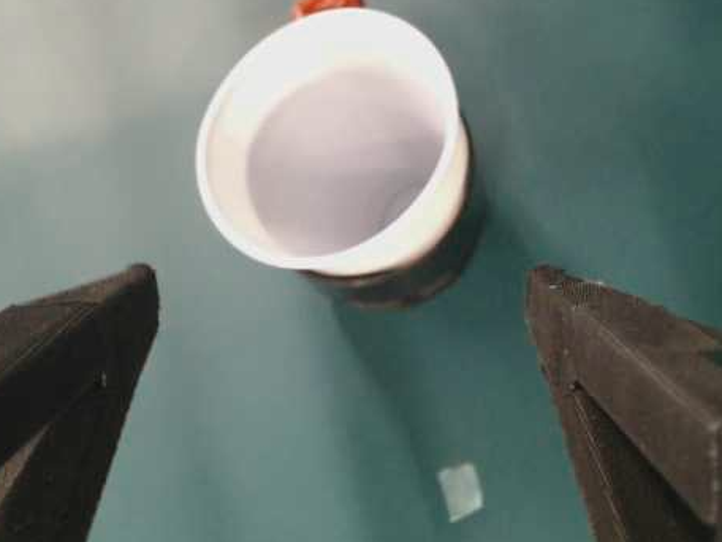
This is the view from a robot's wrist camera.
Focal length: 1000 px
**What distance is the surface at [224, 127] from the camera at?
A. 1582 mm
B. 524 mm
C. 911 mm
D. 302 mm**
D

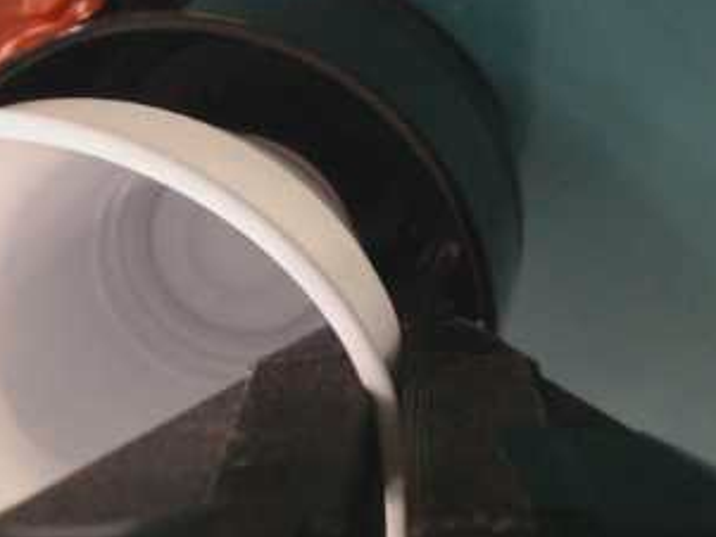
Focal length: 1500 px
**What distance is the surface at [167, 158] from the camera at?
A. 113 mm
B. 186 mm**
A

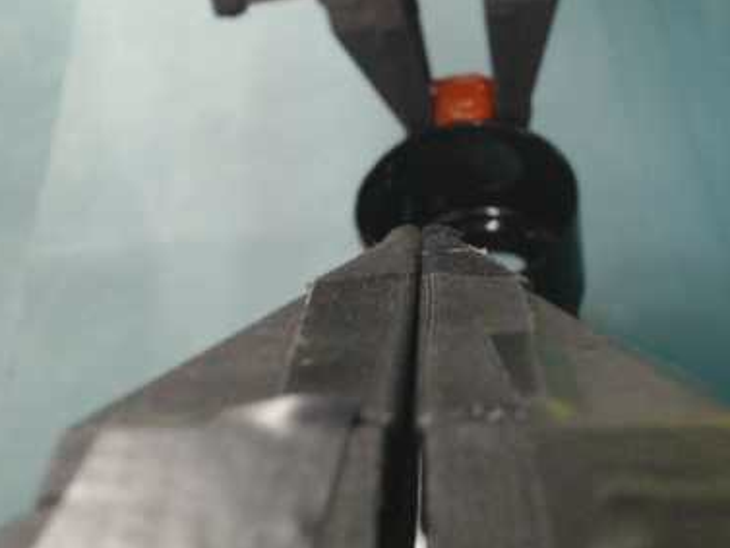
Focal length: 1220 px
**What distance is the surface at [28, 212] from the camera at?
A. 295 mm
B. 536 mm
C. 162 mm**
B

